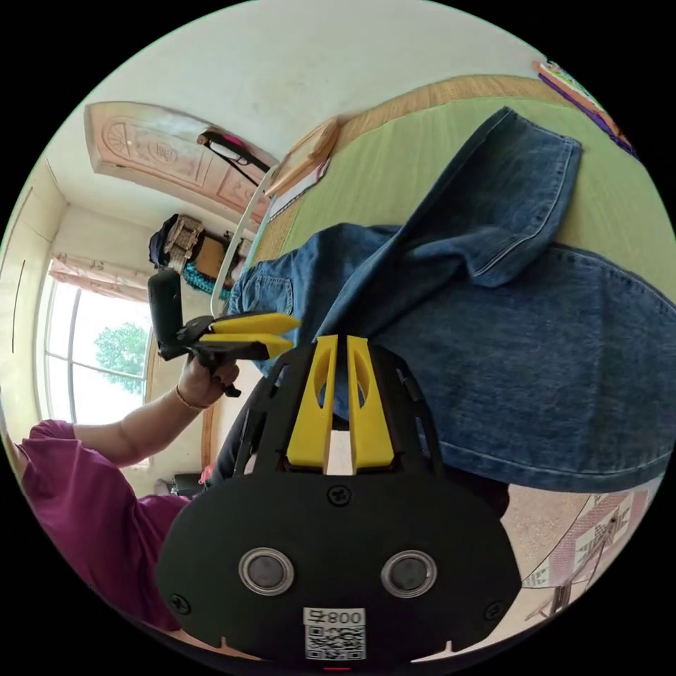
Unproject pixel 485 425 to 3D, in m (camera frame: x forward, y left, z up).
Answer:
(0.147, -0.135, -0.076)

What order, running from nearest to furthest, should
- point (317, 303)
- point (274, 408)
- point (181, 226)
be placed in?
point (274, 408) < point (317, 303) < point (181, 226)

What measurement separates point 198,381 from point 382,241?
1.047 ft

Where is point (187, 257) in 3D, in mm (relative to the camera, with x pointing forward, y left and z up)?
(1441, 1456, 818)

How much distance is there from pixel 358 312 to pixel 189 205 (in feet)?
6.732

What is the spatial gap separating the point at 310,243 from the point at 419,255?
0.667 feet

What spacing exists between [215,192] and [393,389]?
1967 mm

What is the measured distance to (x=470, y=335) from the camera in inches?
6.94

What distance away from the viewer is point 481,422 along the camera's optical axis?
0.150m

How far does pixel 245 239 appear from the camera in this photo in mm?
1768

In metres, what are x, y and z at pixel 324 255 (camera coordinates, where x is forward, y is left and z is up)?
(0.304, 0.028, 0.144)

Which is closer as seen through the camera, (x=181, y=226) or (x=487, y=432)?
(x=487, y=432)

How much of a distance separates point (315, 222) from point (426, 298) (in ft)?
1.235

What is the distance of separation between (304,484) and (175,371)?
298.6 centimetres

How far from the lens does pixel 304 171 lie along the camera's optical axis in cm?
52.6

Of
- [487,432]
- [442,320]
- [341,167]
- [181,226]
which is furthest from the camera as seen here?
[181,226]

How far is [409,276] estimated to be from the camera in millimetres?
210

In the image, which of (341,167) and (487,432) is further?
(341,167)

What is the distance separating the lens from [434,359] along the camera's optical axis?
197mm

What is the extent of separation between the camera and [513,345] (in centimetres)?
14.5

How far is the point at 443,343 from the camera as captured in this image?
0.194 meters

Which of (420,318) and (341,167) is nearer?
(420,318)

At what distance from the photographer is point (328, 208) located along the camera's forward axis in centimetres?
42.1
